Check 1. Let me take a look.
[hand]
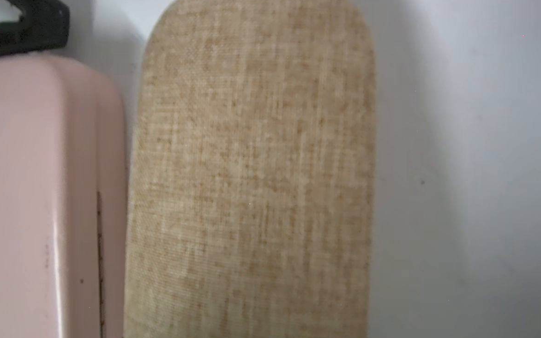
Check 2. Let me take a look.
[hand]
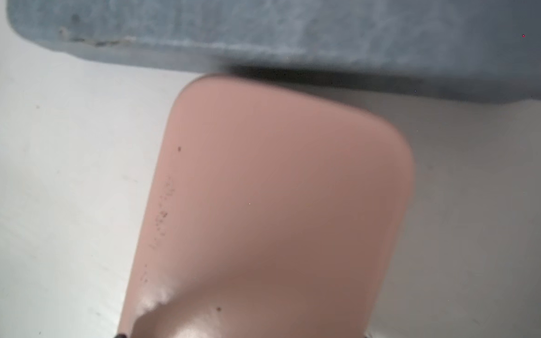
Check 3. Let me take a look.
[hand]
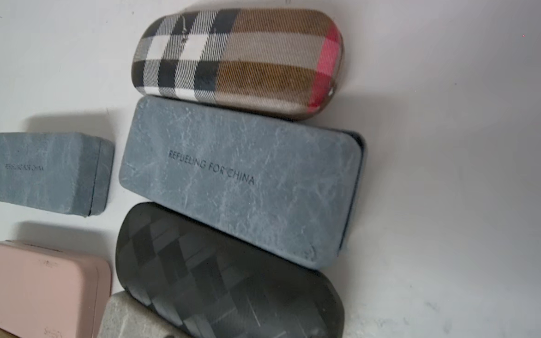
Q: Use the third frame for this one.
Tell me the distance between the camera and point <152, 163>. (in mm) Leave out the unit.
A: 204
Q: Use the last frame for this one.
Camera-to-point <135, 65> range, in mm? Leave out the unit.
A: 223
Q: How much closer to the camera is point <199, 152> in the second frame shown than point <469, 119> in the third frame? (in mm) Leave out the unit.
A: 91
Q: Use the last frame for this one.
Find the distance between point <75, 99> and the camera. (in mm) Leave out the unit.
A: 298
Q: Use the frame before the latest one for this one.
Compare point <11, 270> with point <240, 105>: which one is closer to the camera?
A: point <240, 105>
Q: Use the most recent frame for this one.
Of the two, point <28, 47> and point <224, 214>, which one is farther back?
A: point <28, 47>
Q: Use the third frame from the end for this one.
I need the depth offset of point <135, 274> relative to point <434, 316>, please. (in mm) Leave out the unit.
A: -21
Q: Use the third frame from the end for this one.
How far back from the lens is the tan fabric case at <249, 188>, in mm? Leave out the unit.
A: 68
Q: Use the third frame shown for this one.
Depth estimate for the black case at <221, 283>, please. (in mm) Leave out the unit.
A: 166
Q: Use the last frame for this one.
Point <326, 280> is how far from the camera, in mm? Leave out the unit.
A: 162
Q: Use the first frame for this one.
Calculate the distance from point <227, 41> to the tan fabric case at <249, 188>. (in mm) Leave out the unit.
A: 32
